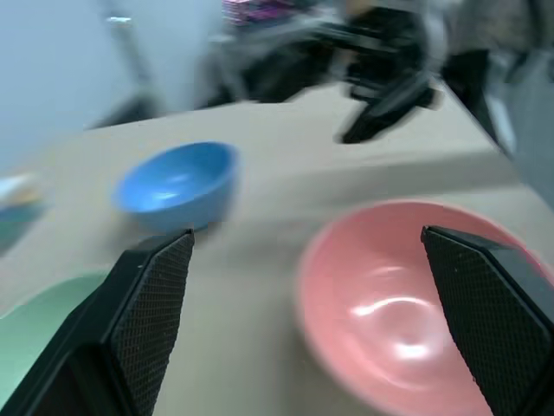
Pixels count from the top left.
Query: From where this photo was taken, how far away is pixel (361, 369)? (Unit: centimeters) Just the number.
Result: 20.8
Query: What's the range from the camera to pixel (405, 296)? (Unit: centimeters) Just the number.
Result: 24.2
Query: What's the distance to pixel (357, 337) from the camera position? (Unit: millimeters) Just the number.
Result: 229
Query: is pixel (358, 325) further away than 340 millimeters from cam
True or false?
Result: False
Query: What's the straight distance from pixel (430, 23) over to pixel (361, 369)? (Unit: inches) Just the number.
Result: 9.2
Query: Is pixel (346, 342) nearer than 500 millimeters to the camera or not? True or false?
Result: True
